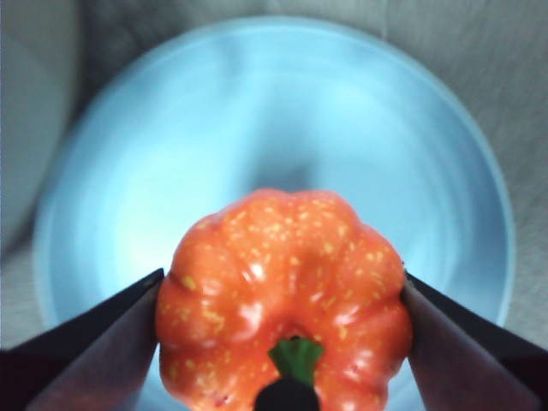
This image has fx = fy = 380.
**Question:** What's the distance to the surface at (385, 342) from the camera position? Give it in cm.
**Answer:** ~10.5cm

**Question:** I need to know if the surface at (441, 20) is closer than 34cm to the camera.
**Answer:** yes

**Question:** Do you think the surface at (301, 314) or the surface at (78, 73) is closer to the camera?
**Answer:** the surface at (301, 314)

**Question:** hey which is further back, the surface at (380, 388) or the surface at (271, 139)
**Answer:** the surface at (271, 139)

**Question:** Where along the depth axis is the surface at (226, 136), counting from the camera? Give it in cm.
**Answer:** ~19.4cm

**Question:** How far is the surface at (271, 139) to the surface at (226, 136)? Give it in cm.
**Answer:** ~2.3cm

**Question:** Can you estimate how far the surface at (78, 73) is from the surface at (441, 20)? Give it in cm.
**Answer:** ~17.2cm

